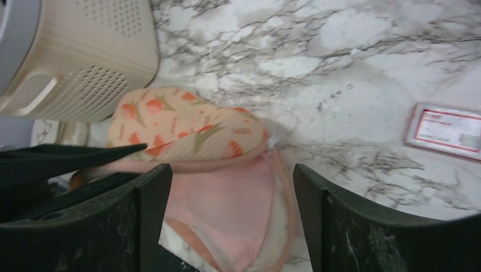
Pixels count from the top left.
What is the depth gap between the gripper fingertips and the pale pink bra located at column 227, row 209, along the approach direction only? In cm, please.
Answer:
About 4.0 centimetres
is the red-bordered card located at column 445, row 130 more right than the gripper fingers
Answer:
Yes
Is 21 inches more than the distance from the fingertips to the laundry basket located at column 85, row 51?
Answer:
Yes
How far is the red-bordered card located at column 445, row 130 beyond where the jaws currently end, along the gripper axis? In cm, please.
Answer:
About 4.9 centimetres
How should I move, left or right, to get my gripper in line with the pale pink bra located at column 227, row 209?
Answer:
Left
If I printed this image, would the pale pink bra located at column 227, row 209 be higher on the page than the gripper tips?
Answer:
No
